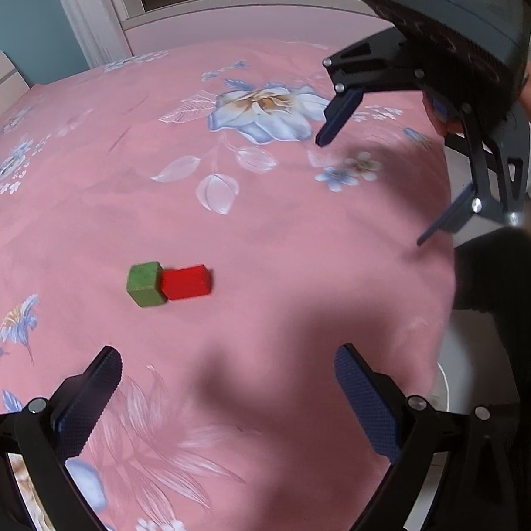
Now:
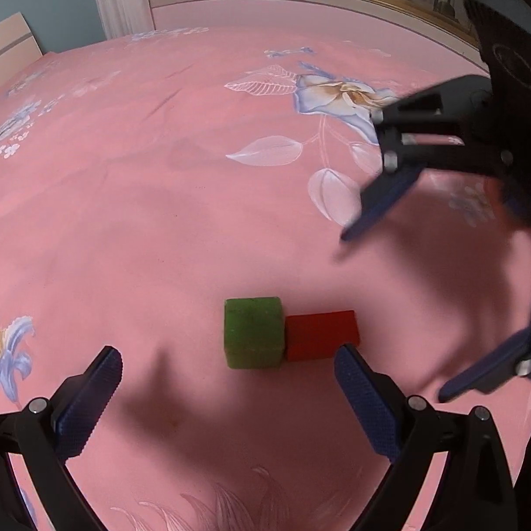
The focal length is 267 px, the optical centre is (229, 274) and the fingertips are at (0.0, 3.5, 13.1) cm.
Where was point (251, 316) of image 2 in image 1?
[141, 273]
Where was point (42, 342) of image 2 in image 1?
[43, 307]
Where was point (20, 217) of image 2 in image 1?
[27, 235]
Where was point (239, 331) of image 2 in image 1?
[134, 282]
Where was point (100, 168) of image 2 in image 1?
[76, 197]
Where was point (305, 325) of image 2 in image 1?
[175, 276]
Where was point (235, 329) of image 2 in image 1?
[132, 281]
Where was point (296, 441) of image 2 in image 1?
[171, 349]
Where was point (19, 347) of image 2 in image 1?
[30, 312]
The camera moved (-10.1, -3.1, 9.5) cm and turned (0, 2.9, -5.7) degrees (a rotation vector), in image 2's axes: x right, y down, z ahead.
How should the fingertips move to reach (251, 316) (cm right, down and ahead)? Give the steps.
Match in image 1: (141, 273)
Lens distortion: small
Corrected for the turn = (141, 273) rotated by (0, -2.9, 5.7) degrees = (126, 263)
Parallax in x = 126 − 251 = -125 px
Pixels from centre = 126 − 229 = -103 px
Depth = (focal length × move right − pixels from centre × move ahead) / parallax = (267 × (-10.1) − (-103) × 9.5) / (-125) = (-2696.7 − (-978.5)) / (-125) = -1718.2 / (-125) = 13.7 cm
Right of the camera = (x − centre x) × depth / focal length = (251 − 229) × 13.7 / 267 = 1.1 cm
Down from the camera = (y − centre y) × depth / focal length = (316 − 274) × 13.7 / 267 = 2.2 cm
Offset = (right, down, depth) − fingertips = (1.1, 2.2, 13.7) − (0.0, 3.5, 13.1) = (1.1, -1.3, 0.6) cm
Between the fingers? maybe
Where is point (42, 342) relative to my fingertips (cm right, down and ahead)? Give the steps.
Match in image 1: (43, 307)
Lens distortion: too large to triangulate
Estimated depth ≈ 14.6 cm
Right of the camera ≈ -12.9 cm
Down from the camera ≈ 4.7 cm
Offset = (right, down, depth) − fingertips = (-12.9, 4.7, 14.6) − (0.0, 3.5, 13.1) = (-12.9, 1.2, 1.5) cm
Between the fingers? no
